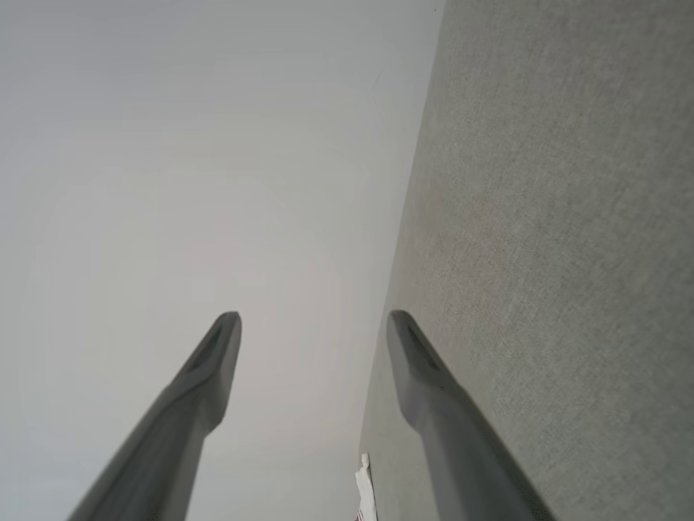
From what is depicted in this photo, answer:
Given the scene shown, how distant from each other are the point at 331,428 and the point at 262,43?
2.325 feet

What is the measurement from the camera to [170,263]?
534 millimetres

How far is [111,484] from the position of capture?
56 mm

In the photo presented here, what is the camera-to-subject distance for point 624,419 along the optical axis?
0.498 feet

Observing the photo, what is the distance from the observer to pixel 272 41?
42.8cm

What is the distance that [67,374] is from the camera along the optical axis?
1.924 feet

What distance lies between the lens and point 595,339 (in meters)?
0.164

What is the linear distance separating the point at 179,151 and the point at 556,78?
44.5cm

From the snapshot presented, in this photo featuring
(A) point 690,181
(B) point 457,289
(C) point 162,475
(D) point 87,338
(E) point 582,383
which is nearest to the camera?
(C) point 162,475

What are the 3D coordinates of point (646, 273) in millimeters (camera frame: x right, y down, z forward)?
(110, 5, 141)

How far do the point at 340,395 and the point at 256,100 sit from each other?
1.813 feet

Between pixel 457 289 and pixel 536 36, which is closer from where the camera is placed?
pixel 536 36

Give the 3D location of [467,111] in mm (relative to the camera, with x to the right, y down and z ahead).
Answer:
(85, -107, 264)

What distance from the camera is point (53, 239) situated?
0.479 m

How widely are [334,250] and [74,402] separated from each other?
576 millimetres

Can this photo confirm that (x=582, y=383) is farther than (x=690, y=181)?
Yes

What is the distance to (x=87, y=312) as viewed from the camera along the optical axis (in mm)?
544
